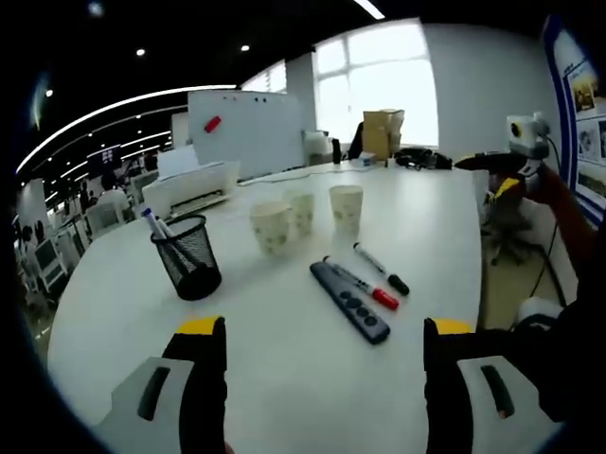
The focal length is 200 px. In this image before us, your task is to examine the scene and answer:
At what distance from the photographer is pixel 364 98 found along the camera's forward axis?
2192 mm

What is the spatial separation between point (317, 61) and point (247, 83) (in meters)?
2.168

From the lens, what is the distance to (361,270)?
27.9cm

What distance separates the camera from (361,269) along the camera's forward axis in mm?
280

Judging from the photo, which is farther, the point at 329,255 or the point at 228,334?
the point at 329,255

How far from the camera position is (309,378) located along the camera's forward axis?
13.5cm

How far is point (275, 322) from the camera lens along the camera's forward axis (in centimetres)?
20.0

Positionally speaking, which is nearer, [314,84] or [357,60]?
[357,60]

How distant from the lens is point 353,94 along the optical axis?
2.259m

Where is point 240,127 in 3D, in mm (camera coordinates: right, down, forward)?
(-500, -636, 1077)

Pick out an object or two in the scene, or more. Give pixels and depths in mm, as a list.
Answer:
- white printer (194, 189): 685 mm
- cardboard box (383, 132): 1410 mm
- black marker (382, 270): 259 mm
- red-capped marker (365, 286): 229 mm
- dark laser pointer (350, 303): 204 mm
- whiteboard (246, 128): 1110 mm

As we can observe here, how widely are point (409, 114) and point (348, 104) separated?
888 mm

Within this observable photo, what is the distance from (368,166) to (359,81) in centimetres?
171.3

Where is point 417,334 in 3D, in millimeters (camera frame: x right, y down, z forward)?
(99, 109, 165)

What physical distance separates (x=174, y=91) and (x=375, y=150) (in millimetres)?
3997

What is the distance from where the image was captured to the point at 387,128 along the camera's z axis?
1.375m

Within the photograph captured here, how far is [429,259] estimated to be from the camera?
281mm

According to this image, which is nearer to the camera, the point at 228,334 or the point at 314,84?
the point at 228,334
